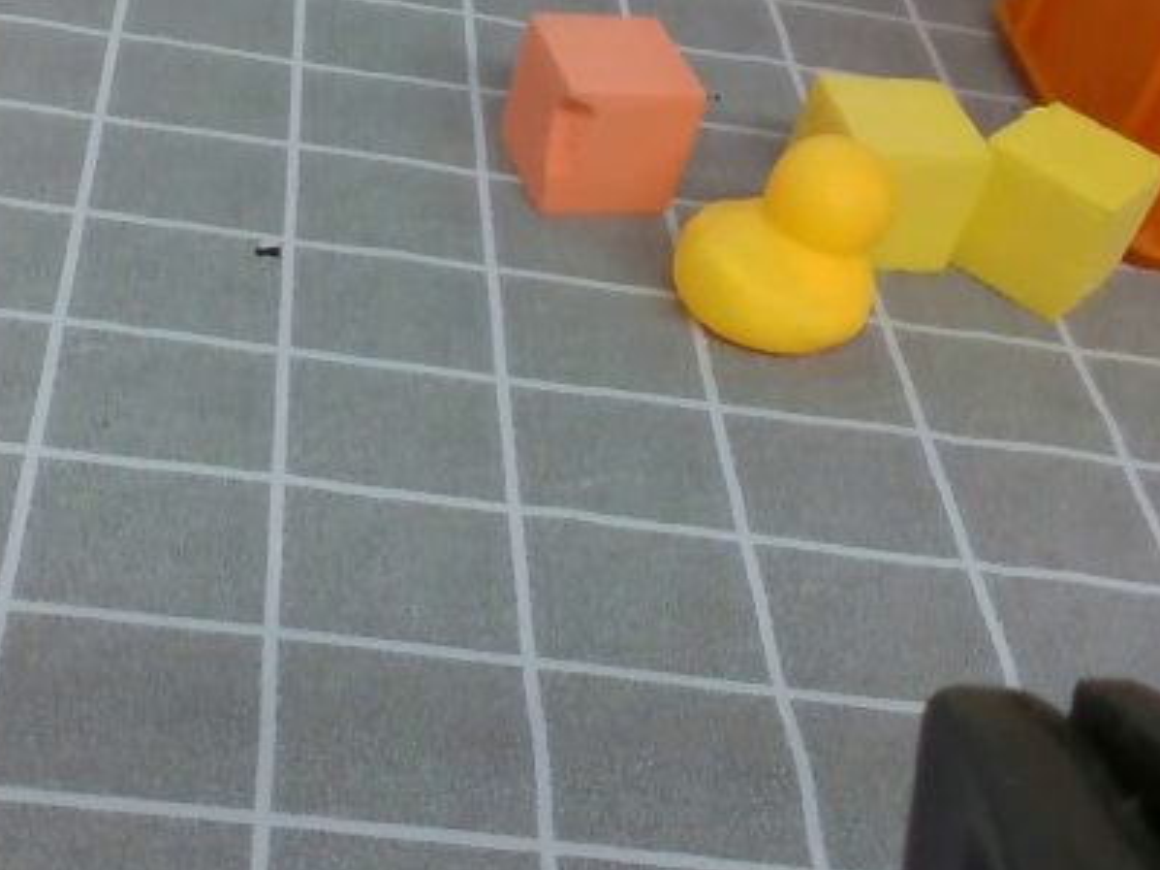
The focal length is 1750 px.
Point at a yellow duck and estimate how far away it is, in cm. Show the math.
Position in the image: (774, 274)
Opposite edges: (756, 346), (807, 137)
Span in pixels = √((807 - 756)² + (346 - 137)²) = 215 px
Physical span ≈ 5.4 cm
Distance = focal length × physical span / span in pixels = 1750 × 5.4 / 215 = 44.0 cm
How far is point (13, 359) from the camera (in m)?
0.378
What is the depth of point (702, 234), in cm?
43.1
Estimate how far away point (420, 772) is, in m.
0.316
